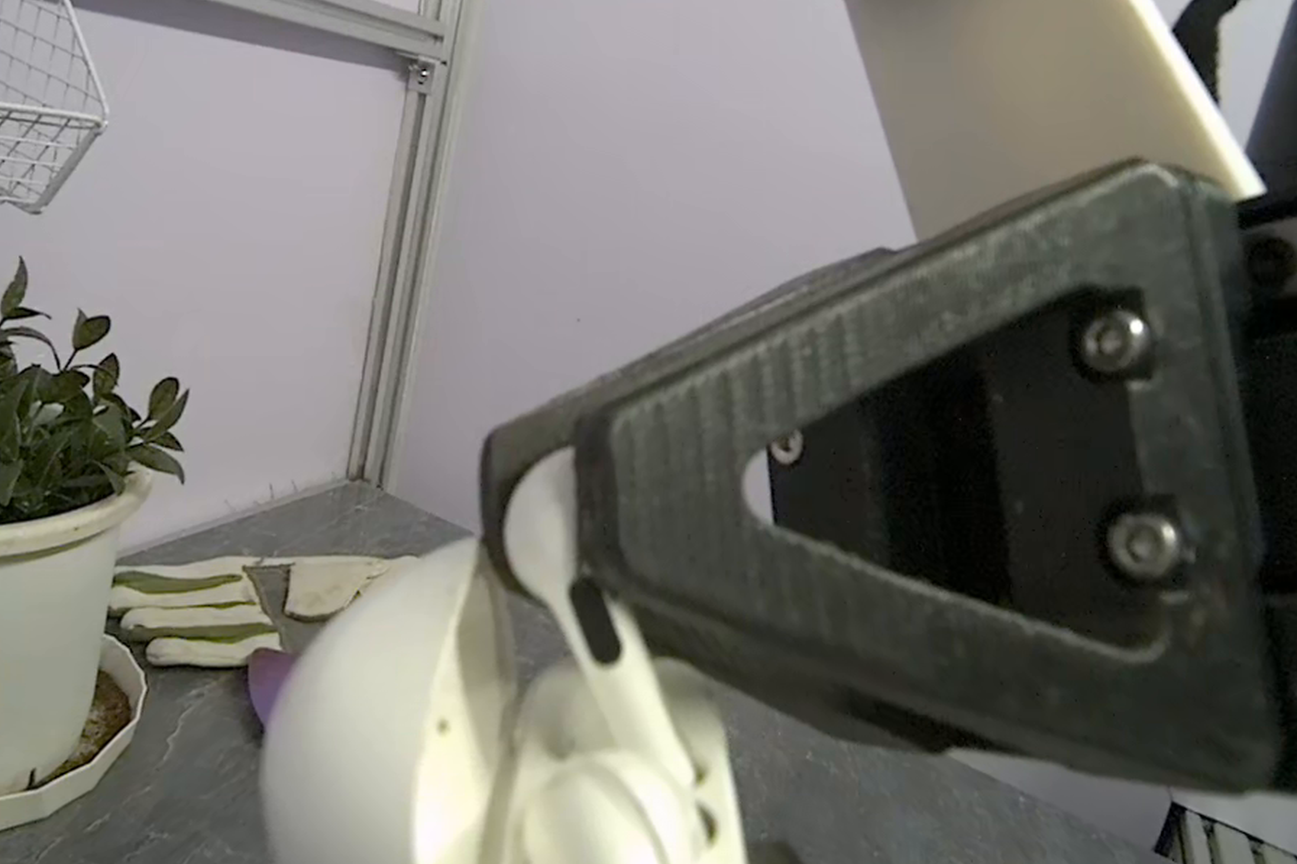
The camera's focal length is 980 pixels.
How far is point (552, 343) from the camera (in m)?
0.89
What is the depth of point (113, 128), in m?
0.65
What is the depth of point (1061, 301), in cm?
10.9
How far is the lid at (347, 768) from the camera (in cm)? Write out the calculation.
Physical span ≈ 1.8 cm
Opposite edges: (262, 759), (495, 785)
Span in pixels = √((495 - 262)² + (785 - 759)²) = 234 px
Distance from the camera = focal length × physical span / span in pixels = 980 × 1.8 / 234 = 7.5 cm
